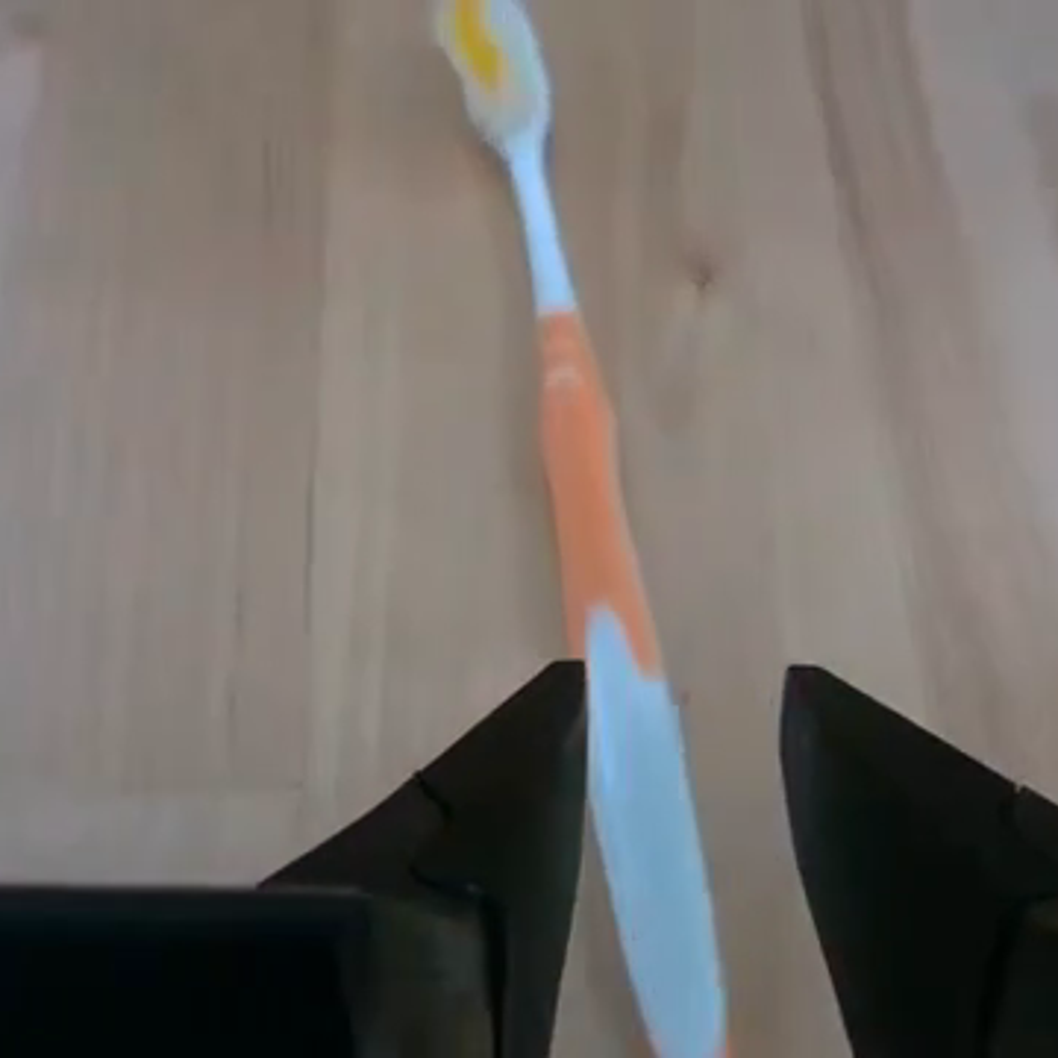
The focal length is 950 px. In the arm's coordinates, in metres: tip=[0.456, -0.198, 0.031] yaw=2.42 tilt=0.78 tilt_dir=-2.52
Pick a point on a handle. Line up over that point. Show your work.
Handle: pixel (630, 768)
Where the gripper would land: (626, 747)
Gap right in the picture ~ 0.000 m
Gap up in the picture ~ -0.004 m
Picture right, in the arm's axes = (cos(yaw), sin(yaw)) = (cos(2.42), sin(2.42)) = (-0.751, 0.661)
Picture up, in the arm's axes = (-sin(yaw), cos(yaw)) = (-0.661, -0.751)
Move = gap right * picture right + gap up * picture up = 0.000 * (-0.751, 0.661) + (-0.004) * (-0.661, -0.751) = (0.003, 0.003) m
Goal = tip + move = (0.456, -0.198) + (0.003, 0.003) = (0.459, -0.195) m
Length of the move = sqrt(0.003**2 + 0.003**2) = 0.004 m
Lined up before moving (within 0.02 m)? 0.004 < 0.02, so yes
